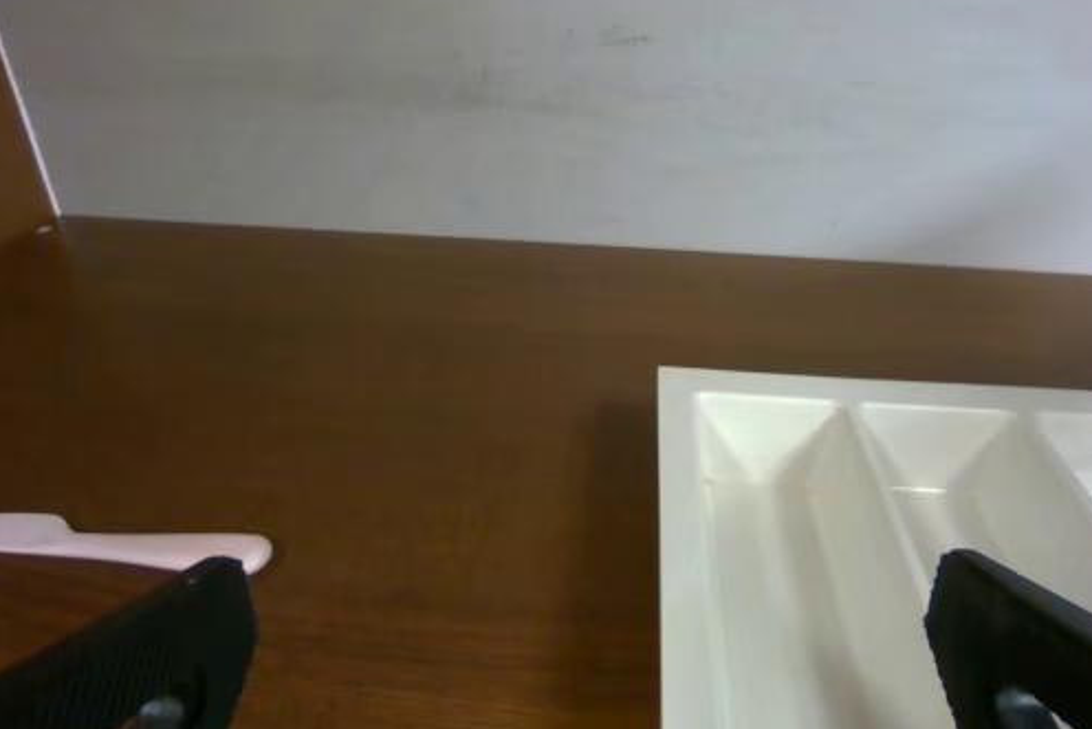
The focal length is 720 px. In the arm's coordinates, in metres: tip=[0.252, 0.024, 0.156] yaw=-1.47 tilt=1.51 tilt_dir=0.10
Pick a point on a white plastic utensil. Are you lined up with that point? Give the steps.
White plastic utensil: pixel (14, 534)
Where the gripper would land if lowered vertically: below the picture
Error right in the picture ≈ -0.260 m
Error up in the picture ≈ 0.167 m
Picture right, in the arm's axes = (cos(yaw), sin(yaw)) = (cos(-1.47), sin(-1.47)) = (0.101, -0.995)
Picture up, in the arm's axes = (-sin(yaw), cos(yaw)) = (0.995, 0.101)
Move = error right · picture right + error up · picture up = -0.260 · (0.101, -0.995) + 0.167 · (0.995, 0.101) = (0.140, 0.276) m
Target = tip + move = (0.252, 0.024) + (0.140, 0.276) = (0.392, 0.300) m
Length of the move = √(0.140² + 0.276²) = 0.309 m
Lined up (within 0.02 m)? 0.309 ≥ 0.02, so no
